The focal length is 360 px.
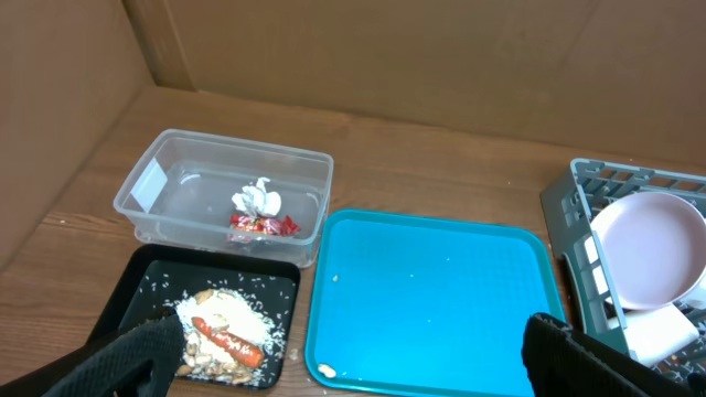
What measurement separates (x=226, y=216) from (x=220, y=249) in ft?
0.29

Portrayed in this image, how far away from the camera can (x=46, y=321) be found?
0.52 m

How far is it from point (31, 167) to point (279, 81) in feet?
1.58

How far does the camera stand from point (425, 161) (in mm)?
783

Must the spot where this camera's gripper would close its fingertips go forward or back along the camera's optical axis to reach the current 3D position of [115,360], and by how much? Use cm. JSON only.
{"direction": "back", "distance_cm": 2.6}

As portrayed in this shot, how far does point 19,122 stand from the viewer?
55.2cm

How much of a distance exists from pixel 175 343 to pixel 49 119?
71.7 centimetres

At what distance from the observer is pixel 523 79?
2.386 feet

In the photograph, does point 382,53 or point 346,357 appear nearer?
point 346,357

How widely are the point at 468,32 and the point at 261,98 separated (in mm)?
483

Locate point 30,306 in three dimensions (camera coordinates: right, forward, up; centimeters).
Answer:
(-48.4, 53.0, -15.9)

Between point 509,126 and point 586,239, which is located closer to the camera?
point 586,239

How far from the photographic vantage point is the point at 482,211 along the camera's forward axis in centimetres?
71.6

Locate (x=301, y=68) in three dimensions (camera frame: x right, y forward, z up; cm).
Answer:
(-11.4, 78.1, 28.5)

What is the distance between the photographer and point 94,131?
2.333ft

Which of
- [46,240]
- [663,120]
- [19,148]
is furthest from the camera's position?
[663,120]

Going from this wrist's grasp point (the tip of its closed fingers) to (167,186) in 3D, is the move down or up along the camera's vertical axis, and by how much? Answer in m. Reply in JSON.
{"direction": "up", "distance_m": 0.057}

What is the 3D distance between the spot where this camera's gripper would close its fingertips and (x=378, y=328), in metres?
0.49

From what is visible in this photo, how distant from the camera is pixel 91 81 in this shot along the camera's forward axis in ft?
2.24

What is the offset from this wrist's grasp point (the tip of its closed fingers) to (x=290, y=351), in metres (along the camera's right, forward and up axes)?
(-0.093, 0.434, -0.191)

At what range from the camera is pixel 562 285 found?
24.78 inches

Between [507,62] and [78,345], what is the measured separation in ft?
2.85

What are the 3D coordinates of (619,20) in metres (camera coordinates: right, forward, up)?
(0.460, 0.615, 0.311)

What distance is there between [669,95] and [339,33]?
26.50 inches

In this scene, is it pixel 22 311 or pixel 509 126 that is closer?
pixel 22 311

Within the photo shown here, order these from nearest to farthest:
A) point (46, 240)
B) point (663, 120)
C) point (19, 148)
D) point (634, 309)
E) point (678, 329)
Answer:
point (678, 329) < point (634, 309) < point (19, 148) < point (46, 240) < point (663, 120)

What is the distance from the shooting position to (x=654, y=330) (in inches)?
19.28
